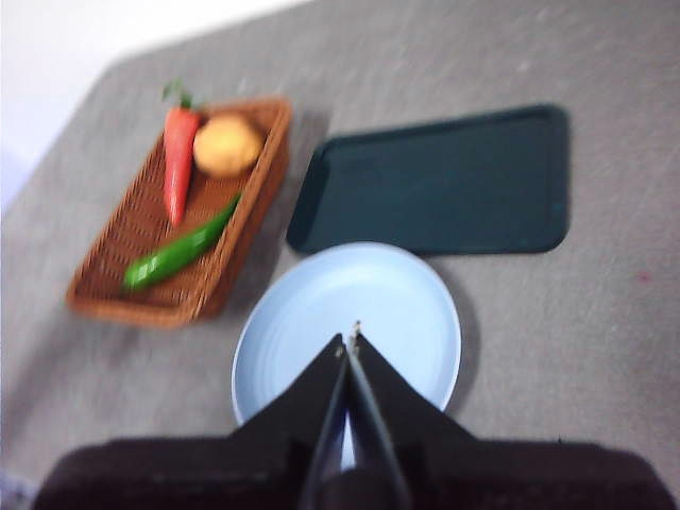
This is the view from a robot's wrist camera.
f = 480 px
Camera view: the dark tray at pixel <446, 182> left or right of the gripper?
Right.
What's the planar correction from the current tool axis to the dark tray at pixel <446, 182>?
Right by 3.7 inches / down by 1.2 inches.
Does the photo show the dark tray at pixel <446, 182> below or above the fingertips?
Above.
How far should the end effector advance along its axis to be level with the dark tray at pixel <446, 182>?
About 13.2 inches.
